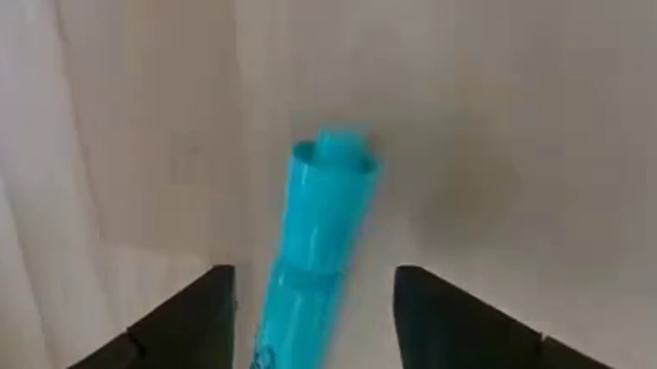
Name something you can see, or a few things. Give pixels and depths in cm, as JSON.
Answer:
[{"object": "teal marker", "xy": [305, 303], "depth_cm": 11.8}]

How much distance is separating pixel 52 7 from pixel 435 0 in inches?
3.63

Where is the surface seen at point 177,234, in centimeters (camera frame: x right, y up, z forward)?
(-4.0, -1.3, 14.4)

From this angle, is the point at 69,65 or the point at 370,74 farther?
the point at 69,65

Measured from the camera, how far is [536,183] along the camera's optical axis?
0.114 metres

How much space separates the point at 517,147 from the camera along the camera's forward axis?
112 mm

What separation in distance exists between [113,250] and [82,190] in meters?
0.019

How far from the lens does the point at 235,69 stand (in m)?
0.123

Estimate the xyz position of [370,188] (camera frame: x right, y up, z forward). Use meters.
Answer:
(0.008, -0.001, 0.115)

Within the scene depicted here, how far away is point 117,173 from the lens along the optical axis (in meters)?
0.144

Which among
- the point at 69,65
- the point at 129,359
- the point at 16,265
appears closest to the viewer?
the point at 129,359

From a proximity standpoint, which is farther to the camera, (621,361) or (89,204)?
(89,204)

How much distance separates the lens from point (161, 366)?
0.214 feet

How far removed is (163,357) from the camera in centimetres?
6.7

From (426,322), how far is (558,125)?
0.153ft

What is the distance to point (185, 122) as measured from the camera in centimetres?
13.2

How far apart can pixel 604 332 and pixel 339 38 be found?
8.2 centimetres

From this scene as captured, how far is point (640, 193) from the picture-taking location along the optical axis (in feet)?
0.361
